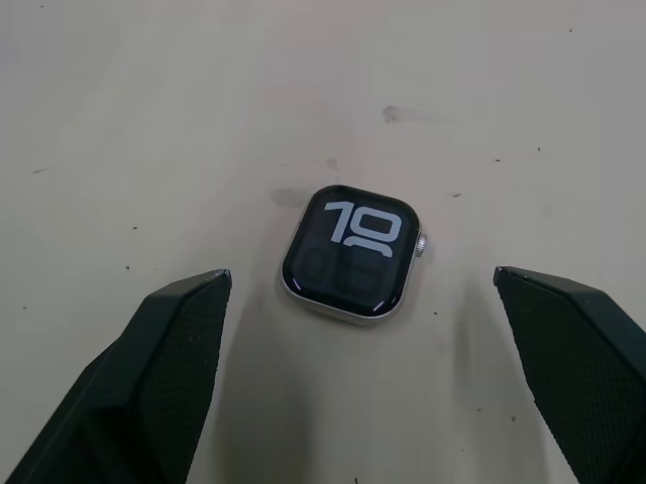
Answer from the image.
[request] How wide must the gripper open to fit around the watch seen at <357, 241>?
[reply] 3.6 centimeters
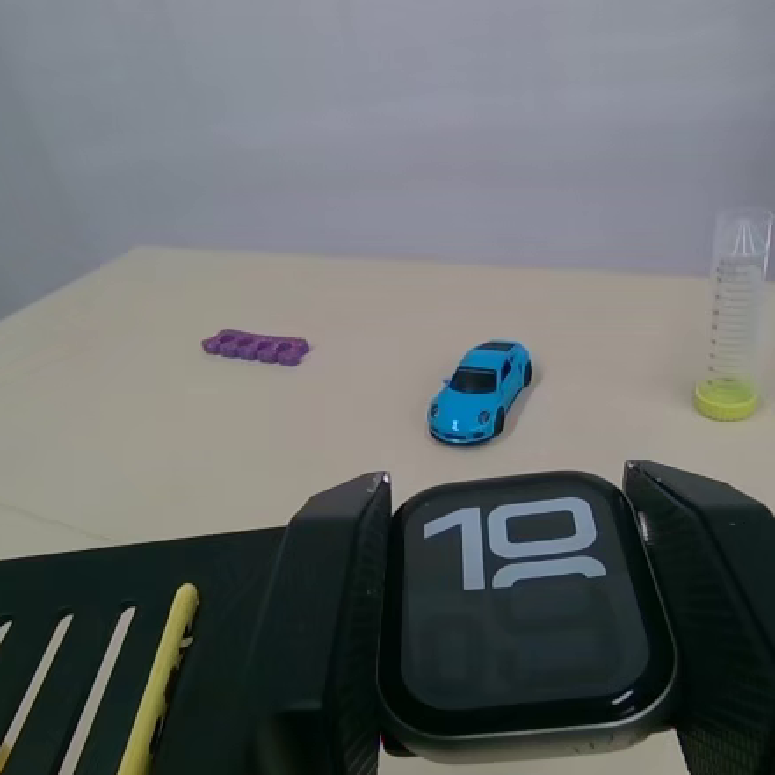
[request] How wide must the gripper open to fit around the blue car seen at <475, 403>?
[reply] 4.2 centimeters
